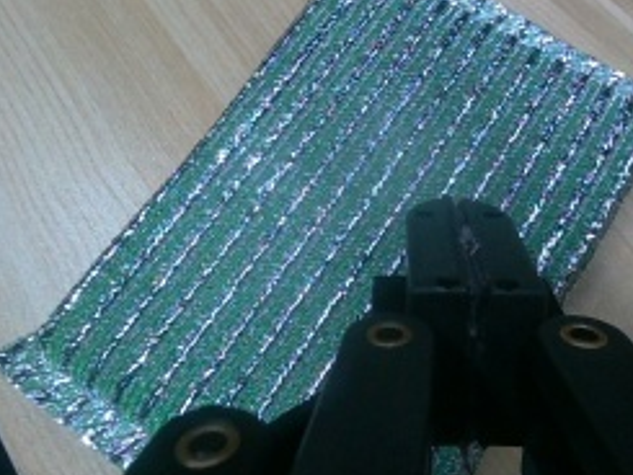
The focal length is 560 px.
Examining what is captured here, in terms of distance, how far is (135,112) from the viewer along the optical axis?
0.486 ft

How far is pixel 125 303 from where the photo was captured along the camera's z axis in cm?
13.4

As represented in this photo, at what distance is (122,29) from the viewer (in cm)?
15.6

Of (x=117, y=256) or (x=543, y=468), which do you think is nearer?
(x=543, y=468)

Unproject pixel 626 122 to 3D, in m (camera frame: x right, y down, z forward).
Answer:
(0.076, -0.028, 0.128)

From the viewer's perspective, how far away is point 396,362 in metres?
0.068

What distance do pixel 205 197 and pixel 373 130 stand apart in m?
0.044

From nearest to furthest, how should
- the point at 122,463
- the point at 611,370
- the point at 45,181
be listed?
1. the point at 611,370
2. the point at 122,463
3. the point at 45,181

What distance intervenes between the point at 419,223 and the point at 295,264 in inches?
1.60

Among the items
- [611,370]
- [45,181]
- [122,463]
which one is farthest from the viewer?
[45,181]

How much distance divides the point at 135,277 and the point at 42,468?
0.140 ft

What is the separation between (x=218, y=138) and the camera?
5.62 inches

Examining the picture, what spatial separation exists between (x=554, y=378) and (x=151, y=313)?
94 mm

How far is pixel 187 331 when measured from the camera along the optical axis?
12.9cm

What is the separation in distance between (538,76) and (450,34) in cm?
2.5

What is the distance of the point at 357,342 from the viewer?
0.238ft

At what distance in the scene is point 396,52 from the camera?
143mm

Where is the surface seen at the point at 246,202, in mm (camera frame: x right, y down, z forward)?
(-16, -8, 137)

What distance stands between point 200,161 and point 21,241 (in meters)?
0.045

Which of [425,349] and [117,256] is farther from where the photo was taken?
[117,256]

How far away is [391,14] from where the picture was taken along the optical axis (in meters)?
0.147

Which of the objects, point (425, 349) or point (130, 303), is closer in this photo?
point (425, 349)

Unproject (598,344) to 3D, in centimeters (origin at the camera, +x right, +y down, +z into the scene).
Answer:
(3.6, 1.4, 6.8)
